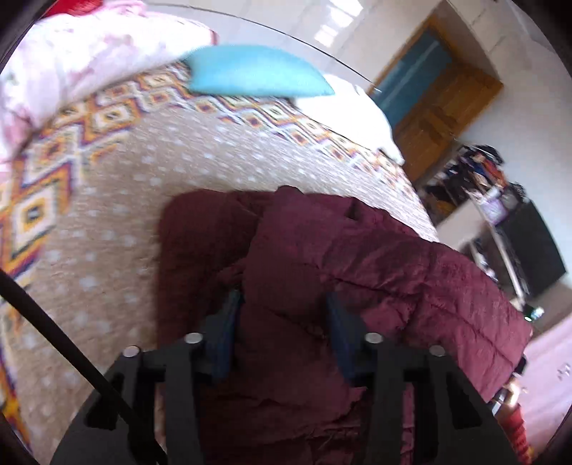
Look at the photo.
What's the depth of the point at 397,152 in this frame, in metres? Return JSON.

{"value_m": 0.822}

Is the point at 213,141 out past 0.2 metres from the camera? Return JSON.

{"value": true}

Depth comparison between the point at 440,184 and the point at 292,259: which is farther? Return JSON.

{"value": "point at 440,184"}

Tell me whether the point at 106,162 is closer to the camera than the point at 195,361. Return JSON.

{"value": false}

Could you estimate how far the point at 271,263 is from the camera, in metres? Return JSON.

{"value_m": 0.130}

